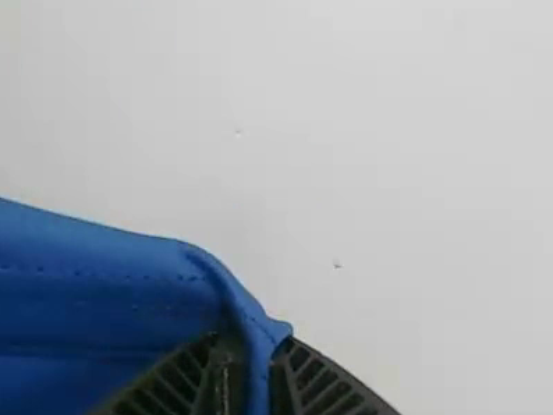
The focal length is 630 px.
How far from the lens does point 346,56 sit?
276 mm

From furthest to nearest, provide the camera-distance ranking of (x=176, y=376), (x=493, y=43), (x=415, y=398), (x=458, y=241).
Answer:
(x=415, y=398) > (x=458, y=241) > (x=493, y=43) > (x=176, y=376)

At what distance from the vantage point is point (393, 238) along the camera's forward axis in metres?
0.31

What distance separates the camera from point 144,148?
303 mm

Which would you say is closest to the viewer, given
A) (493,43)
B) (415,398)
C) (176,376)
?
(176,376)

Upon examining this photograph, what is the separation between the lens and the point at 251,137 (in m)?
0.30

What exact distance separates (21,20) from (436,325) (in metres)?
0.25

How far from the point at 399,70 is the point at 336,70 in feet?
0.09

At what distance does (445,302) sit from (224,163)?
0.438ft

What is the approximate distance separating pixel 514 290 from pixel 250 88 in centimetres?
16.3

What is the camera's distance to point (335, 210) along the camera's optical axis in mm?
304

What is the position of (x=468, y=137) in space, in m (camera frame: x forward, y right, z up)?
(0.282, 0.087, 0.032)

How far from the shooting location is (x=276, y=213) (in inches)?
12.20

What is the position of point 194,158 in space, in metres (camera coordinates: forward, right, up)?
(0.301, -0.039, 0.023)

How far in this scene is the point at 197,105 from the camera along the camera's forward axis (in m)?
0.29

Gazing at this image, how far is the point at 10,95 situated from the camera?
0.30 metres

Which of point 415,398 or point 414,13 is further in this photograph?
point 415,398

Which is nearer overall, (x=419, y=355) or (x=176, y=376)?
(x=176, y=376)

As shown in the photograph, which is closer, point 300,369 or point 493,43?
point 300,369

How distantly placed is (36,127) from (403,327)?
8.22 inches

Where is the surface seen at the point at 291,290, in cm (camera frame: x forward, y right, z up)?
(33.0, 0.8, -4.4)

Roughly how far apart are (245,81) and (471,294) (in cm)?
15.5

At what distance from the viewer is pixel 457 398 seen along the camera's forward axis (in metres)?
0.34
